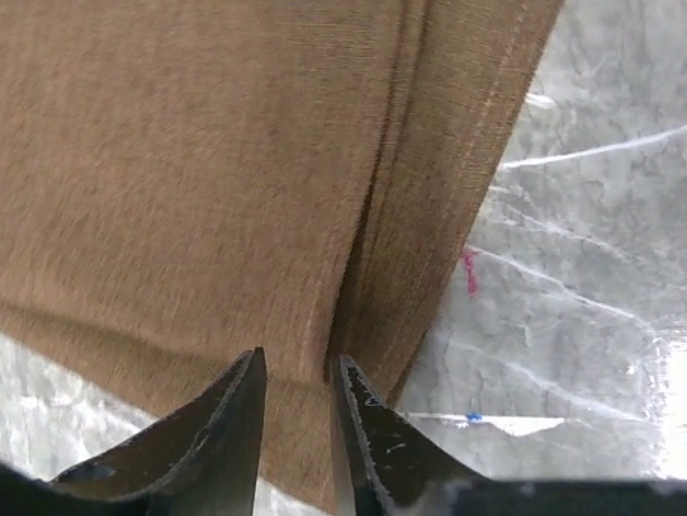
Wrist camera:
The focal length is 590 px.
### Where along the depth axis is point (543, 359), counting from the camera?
18.2 centimeters

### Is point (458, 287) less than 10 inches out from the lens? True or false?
true

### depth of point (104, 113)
22.8 centimeters

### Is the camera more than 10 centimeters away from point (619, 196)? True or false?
true

